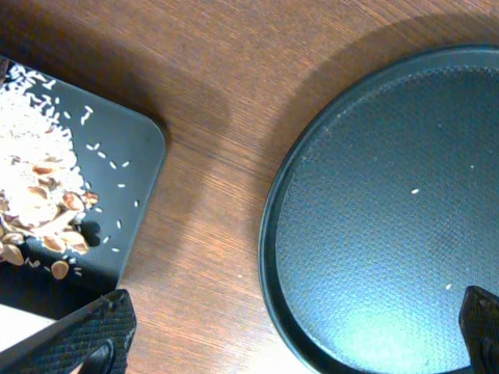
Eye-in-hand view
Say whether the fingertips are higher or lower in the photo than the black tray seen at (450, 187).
Lower
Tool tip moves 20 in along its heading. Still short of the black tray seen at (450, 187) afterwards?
No
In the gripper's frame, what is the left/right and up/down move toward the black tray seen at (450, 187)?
Right by 5.6 in and down by 2.7 in
